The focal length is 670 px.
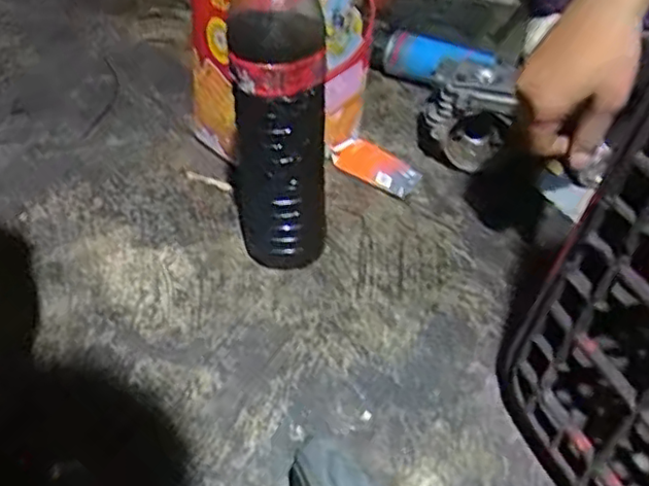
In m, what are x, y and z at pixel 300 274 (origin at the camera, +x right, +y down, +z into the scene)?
(-0.024, 0.031, 0.665)

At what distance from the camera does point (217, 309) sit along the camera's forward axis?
2.056ft

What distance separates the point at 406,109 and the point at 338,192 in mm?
234

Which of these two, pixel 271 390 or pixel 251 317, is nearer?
pixel 271 390

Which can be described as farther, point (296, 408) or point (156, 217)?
point (156, 217)

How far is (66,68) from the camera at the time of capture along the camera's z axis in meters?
0.945

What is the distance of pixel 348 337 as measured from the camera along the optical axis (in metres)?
0.607

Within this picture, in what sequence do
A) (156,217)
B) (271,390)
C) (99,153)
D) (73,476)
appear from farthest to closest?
(99,153) > (156,217) > (271,390) > (73,476)

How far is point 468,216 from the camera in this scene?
2.599 feet

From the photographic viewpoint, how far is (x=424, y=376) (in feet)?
1.892

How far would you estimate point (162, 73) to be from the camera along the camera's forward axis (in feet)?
3.281

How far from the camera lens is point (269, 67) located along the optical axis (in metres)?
0.540

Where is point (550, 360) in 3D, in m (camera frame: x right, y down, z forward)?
(0.164, 0.086, 0.487)

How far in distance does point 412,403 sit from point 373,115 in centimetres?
53.0

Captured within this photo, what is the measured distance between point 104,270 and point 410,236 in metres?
0.322

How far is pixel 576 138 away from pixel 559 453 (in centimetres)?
27.3

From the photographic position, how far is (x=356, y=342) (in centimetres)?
60.3

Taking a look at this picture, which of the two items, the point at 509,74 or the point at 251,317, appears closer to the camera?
the point at 251,317

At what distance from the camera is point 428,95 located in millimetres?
914

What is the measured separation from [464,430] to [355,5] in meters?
0.483

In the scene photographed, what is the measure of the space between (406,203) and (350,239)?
0.107m

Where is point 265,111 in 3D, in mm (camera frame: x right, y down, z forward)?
(-50, -110, 561)

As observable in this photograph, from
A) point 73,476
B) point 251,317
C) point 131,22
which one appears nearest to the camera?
point 73,476
